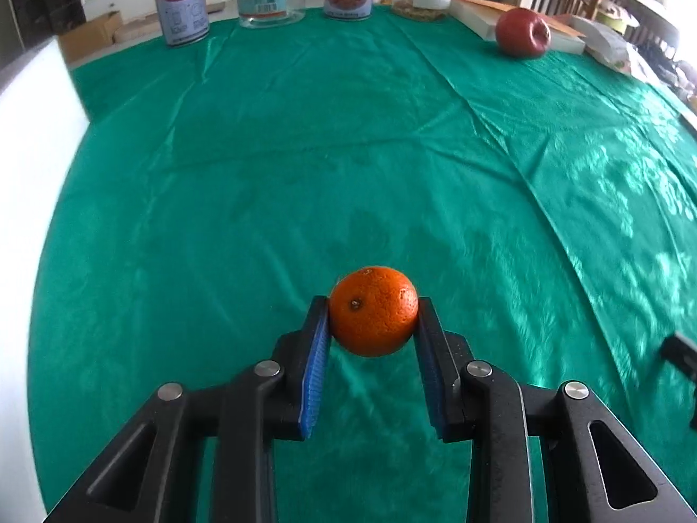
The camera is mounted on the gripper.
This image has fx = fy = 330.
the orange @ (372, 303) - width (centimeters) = 3.0
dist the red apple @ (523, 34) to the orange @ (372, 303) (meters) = 0.356
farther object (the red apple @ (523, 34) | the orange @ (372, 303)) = red apple
